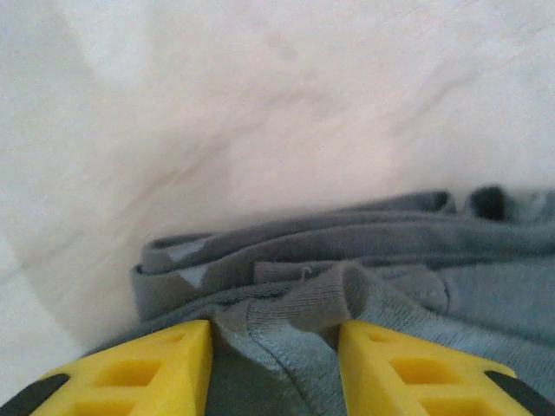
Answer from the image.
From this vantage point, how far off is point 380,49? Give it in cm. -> 10.6 cm
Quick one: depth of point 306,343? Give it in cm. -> 8.7 cm
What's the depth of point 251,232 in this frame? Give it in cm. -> 9.7 cm
